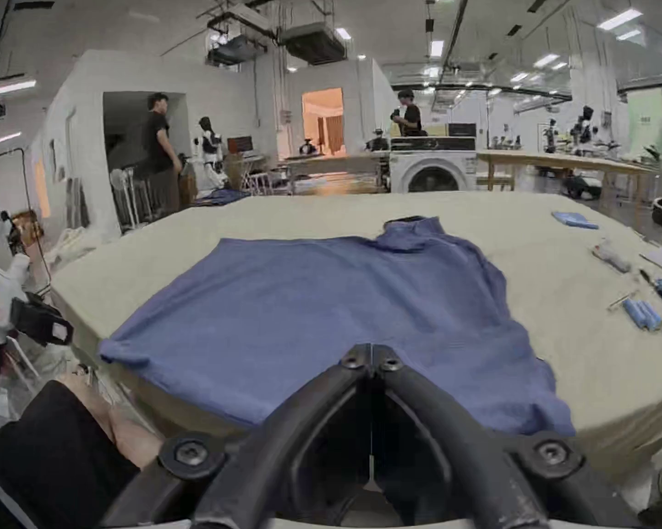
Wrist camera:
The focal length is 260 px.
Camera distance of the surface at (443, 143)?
141.1 cm

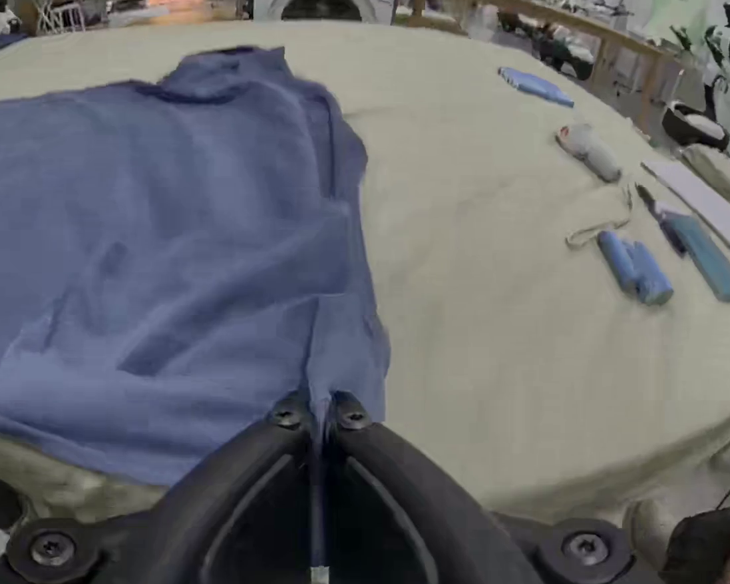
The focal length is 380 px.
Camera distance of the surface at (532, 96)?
59.7 cm

